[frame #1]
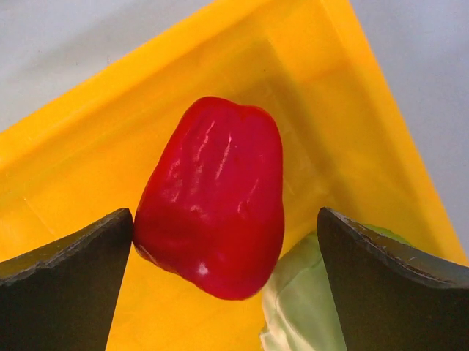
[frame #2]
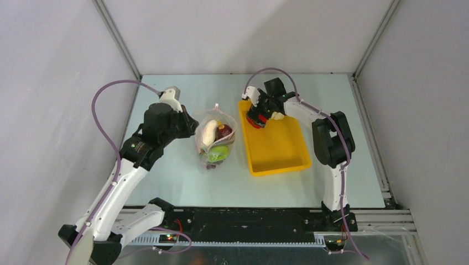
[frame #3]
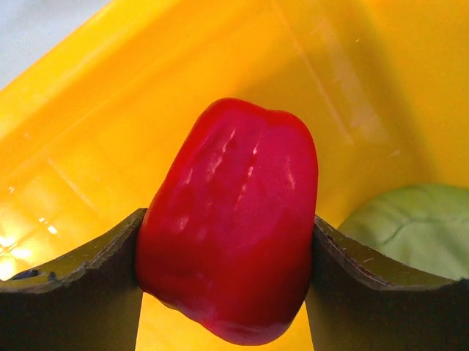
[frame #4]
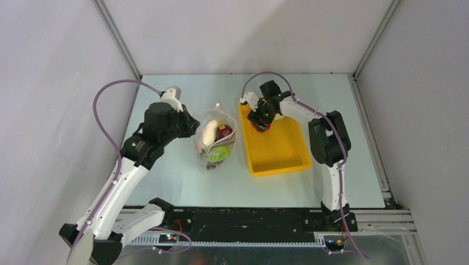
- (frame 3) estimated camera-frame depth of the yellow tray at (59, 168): 16.1 cm
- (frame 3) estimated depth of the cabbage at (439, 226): 12.3 cm
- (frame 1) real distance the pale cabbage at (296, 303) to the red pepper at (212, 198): 6.6 cm
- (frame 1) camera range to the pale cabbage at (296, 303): 14.9 cm
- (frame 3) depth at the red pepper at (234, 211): 10.5 cm
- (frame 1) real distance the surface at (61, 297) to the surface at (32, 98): 13.5 cm
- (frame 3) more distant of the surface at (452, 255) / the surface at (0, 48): The surface at (0, 48)
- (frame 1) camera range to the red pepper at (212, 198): 13.2 cm
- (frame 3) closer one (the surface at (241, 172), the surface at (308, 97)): The surface at (241, 172)
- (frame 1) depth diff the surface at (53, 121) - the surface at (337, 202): -9.1 cm
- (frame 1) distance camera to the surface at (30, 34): 16.7 cm
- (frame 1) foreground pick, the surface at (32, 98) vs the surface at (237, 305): The surface at (32, 98)
